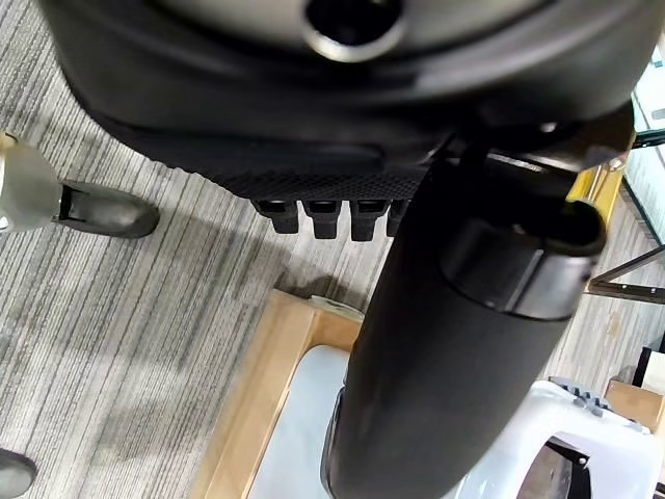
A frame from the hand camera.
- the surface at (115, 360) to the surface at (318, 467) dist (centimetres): 34.8
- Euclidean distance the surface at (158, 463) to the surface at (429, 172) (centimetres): 63.9
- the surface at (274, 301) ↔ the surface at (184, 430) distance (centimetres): 25.3
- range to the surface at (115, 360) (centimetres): 46.7
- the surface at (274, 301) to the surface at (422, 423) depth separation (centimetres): 46.2
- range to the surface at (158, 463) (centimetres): 50.4
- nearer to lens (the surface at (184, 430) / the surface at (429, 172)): surface at (429, 172)
